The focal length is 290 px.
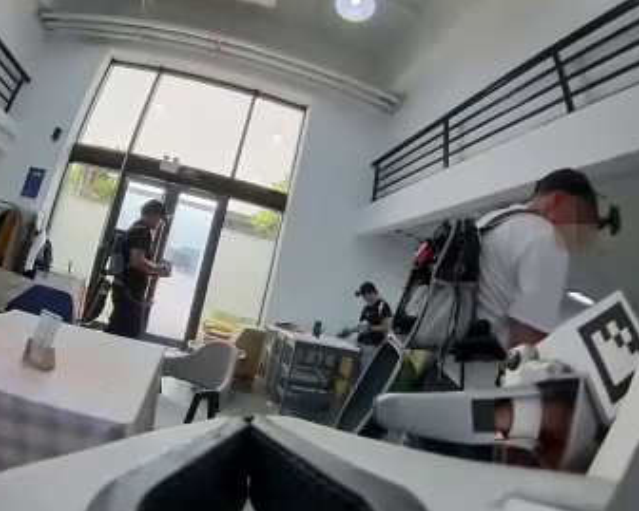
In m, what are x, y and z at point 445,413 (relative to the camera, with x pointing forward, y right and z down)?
(0.166, 0.084, 0.097)

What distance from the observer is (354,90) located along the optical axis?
4557 millimetres

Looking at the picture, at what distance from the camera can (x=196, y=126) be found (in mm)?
4162

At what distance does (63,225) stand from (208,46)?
356.5 cm

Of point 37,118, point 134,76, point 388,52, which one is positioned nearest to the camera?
point 37,118

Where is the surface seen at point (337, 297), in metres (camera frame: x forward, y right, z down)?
(4.456, 0.287, 0.641)

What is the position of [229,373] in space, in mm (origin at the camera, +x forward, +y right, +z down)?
(1219, -406, 553)

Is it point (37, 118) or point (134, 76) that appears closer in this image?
point (37, 118)

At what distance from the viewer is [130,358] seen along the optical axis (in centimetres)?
79.8

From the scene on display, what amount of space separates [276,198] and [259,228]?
553 millimetres

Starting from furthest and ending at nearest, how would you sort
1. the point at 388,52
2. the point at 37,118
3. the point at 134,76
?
1. the point at 388,52
2. the point at 134,76
3. the point at 37,118

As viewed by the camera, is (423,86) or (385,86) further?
(385,86)

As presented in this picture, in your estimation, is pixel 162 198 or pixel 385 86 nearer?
pixel 162 198

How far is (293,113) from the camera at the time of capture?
15.765ft

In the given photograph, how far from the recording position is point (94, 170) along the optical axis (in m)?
3.425

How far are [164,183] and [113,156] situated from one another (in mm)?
933

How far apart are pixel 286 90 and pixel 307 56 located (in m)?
0.666

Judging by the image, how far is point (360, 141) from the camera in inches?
192.30

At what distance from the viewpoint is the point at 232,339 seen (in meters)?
3.244

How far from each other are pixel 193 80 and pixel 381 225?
3903 millimetres

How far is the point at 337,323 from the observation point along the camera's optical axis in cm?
441.9

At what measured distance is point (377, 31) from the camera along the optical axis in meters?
4.305

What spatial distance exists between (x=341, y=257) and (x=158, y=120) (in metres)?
3.669
